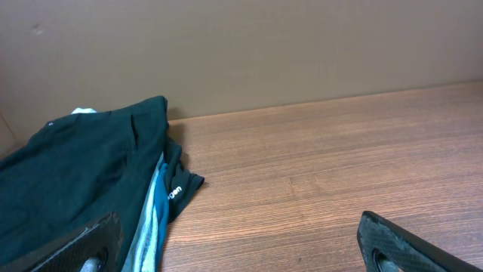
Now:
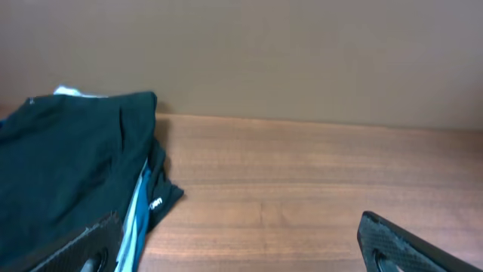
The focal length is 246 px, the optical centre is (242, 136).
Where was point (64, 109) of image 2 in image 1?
[79, 124]
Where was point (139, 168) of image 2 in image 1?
[155, 161]
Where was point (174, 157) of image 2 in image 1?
[192, 152]
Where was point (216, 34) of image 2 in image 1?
[213, 25]
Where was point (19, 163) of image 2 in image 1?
[37, 172]
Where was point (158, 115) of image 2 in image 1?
[171, 120]
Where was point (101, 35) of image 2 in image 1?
[106, 51]
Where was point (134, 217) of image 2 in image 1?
[153, 206]
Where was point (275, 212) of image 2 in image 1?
[307, 183]
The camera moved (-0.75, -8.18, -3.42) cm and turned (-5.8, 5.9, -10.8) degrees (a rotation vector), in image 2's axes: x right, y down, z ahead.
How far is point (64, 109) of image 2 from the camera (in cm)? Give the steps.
Same point in image 1: (79, 124)
Lens distortion: small
Without the rotation = (79, 124) rotated by (5.8, -5.9, 10.8) degrees = (45, 61)
Disparity in y = 61 − 109 = -48 px
Pixels from centre = 61 − 136 = -75 px
Depth = (focal length × move down − pixels from centre × move ahead) ÷ disparity = (246 × (-8.18) − (-75) × (-3.42)) ÷ (-48) = (-2012.28 − 256.5) ÷ (-48) = -2268.78 ÷ (-48) = 47.3 cm
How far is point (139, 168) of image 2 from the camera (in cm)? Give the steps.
Same point in image 1: (155, 161)
Lens distortion: small
Without the rotation = (155, 161) rotated by (5.8, -5.9, 10.8) degrees = (125, 117)
Disparity in y = 117 − 168 = -51 px
Pixels from centre = 117 − 136 = -19 px
Depth = (focal length × move down − pixels from centre × move ahead) ÷ disparity = (246 × (-8.18) − (-19) × (-3.42)) ÷ (-51) = (-2012.28 − 64.98) ÷ (-51) = -2077.26 ÷ (-51) = 40.7 cm
